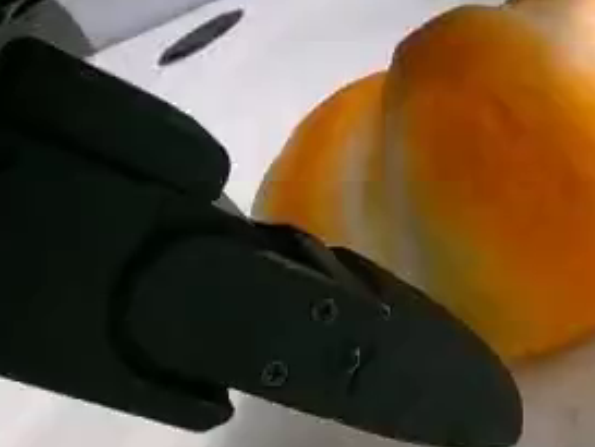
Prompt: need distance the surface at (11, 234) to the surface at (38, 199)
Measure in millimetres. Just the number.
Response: 4

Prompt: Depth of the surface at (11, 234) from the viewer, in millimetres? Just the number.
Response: 86

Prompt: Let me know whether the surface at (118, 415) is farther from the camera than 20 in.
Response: No

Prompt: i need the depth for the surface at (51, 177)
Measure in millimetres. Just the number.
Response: 87

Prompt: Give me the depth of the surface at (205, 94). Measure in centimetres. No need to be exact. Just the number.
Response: 40

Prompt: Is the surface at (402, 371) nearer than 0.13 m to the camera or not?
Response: Yes

